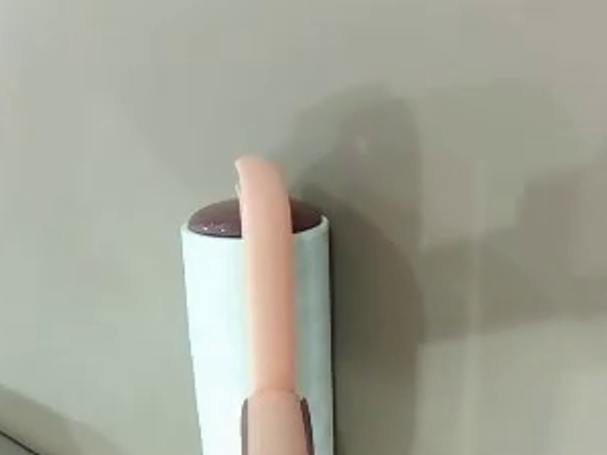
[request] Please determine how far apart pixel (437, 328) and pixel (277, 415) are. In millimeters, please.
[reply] 71 mm.
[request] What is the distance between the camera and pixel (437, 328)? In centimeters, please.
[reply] 21.8 cm.
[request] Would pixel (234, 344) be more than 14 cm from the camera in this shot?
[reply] Yes.
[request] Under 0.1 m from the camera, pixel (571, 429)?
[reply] No.
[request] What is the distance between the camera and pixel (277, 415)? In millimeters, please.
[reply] 166 mm.
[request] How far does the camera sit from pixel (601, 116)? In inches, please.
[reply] 6.8 in.
